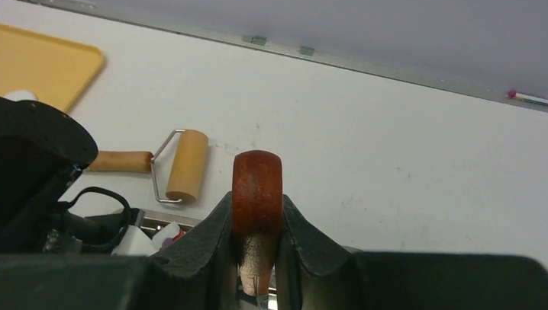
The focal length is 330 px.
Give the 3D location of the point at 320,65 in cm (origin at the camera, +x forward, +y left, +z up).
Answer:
(56.9, -8.0, 15.2)

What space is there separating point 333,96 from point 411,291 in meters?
0.519

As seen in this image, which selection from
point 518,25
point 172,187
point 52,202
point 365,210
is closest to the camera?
point 52,202

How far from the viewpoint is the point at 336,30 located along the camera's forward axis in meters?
0.560

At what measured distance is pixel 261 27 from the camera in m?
0.599

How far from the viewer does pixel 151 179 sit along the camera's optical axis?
45.2cm

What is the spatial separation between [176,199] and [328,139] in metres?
0.231

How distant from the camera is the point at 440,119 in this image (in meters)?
0.513

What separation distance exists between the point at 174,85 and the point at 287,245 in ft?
1.642

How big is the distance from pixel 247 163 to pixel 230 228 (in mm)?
21

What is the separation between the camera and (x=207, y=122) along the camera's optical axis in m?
0.503

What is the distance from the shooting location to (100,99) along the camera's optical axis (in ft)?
1.716

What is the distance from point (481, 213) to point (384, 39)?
0.302 meters

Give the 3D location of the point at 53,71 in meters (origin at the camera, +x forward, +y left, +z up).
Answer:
(0.548, 0.375, 0.142)

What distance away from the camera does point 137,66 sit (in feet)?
1.841

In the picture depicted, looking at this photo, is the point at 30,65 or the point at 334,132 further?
the point at 30,65

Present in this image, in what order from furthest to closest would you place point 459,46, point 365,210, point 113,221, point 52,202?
point 459,46
point 365,210
point 113,221
point 52,202

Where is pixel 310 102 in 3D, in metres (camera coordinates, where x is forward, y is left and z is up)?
(0.526, -0.057, 0.083)

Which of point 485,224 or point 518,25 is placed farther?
point 518,25

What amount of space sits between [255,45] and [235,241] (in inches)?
21.58

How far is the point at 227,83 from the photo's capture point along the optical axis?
1.785ft

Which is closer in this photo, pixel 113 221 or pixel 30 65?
pixel 113 221

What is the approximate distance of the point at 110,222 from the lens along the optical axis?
273 millimetres
